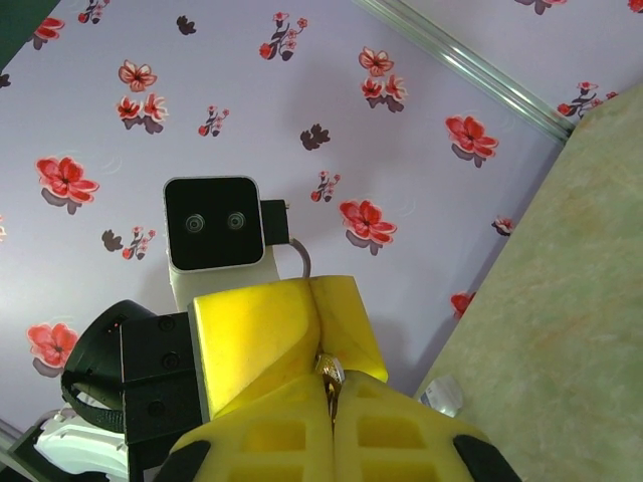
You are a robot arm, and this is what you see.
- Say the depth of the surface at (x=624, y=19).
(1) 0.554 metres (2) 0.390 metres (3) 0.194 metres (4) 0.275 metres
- 1
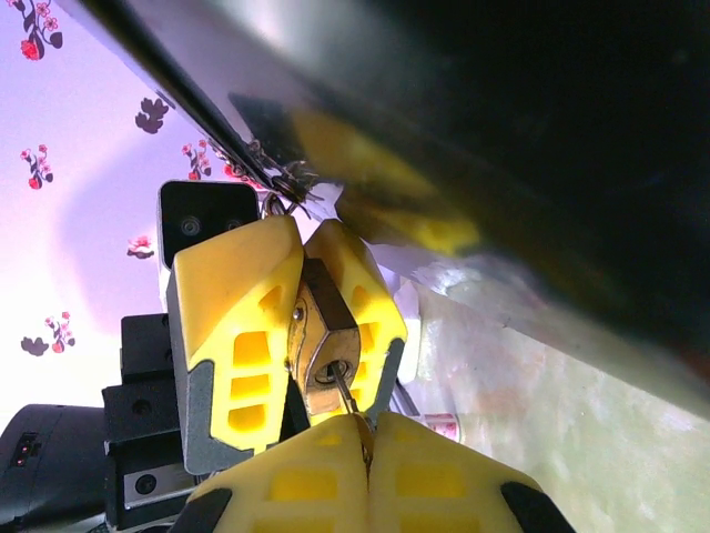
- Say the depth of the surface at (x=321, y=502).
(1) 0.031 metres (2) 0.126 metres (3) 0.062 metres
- 3
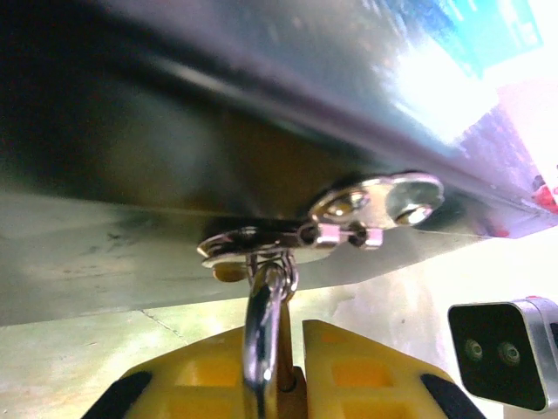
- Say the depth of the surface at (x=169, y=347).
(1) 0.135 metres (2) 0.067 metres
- 1
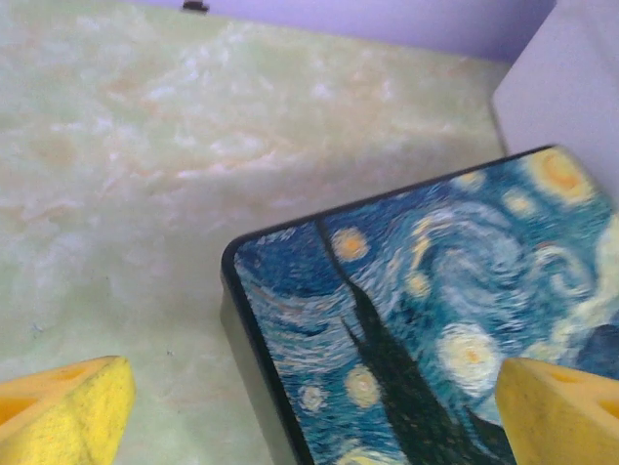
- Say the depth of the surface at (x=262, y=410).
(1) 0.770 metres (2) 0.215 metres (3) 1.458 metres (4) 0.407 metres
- 2
